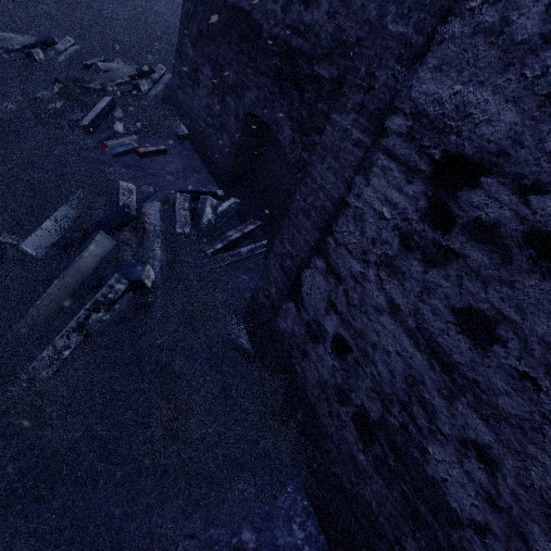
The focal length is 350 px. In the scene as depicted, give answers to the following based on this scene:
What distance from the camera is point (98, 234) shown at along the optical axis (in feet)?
10.0

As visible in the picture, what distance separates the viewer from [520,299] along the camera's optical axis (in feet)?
4.73

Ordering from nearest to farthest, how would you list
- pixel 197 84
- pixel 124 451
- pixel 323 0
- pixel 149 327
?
1. pixel 124 451
2. pixel 149 327
3. pixel 323 0
4. pixel 197 84

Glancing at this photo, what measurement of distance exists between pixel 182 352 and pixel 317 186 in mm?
1757

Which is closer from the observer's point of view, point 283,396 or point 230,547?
point 230,547

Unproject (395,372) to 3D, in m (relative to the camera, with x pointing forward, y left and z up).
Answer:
(1.99, -0.64, -0.52)

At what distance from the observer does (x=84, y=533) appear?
1860 millimetres

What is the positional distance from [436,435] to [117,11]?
1558 cm

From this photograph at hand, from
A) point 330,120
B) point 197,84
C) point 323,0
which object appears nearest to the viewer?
point 330,120

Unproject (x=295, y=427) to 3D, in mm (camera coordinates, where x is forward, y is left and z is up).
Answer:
(2784, -138, -1162)

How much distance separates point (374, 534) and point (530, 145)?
2239 millimetres

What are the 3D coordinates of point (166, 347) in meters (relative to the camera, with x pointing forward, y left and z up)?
(2.97, 0.94, -0.61)

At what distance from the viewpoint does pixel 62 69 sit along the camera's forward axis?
6.08m

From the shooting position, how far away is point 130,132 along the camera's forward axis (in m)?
5.74

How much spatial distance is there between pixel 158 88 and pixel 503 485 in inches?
310

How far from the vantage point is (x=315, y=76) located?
3.39 metres

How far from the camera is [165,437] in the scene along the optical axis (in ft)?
8.20

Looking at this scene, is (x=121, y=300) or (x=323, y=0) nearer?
(x=121, y=300)

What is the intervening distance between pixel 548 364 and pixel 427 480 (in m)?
0.89

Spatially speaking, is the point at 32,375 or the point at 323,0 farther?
the point at 323,0

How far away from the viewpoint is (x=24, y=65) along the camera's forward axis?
5.80 m

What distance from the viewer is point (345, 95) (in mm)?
2102

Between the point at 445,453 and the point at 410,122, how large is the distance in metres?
1.62
